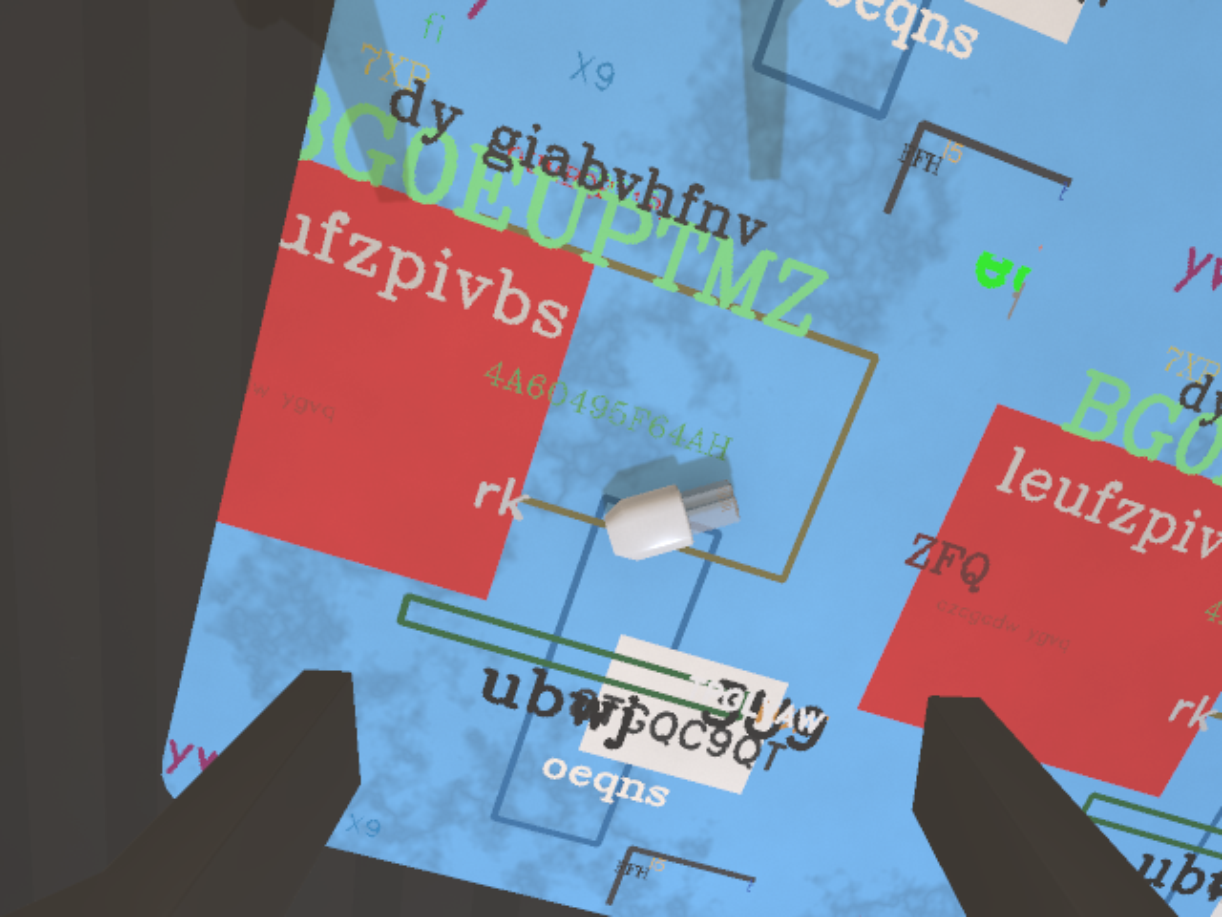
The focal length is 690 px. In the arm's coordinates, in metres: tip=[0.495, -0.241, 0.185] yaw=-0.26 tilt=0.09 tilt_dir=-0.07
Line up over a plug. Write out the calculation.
Plug: pixel (669, 518)
Spot straight below the gripper: (608, 519)
Error right in the image ≈ 0.017 m
Error up in the image ≈ 0.001 m
Image right, in the arm's axes = (cos(yaw), sin(yaw)) = (cos(-0.26), sin(-0.26)) = (0.966, -0.257)
Image up, in the arm's axes = (-sin(yaw), cos(yaw)) = (0.257, 0.966)
Move = error right · image right + error up · image up = 0.017 · (0.966, -0.257) + 0.001 · (0.257, 0.966) = (0.017, -0.003) m
New position = tip + move = (0.495, -0.241) + (0.017, -0.003) = (0.512, -0.244) m
Length of the move = √(0.017² + (-0.003)²) = 0.017 m
Lined up before moving (within 0.02 m)? 0.017 < 0.02, so yes
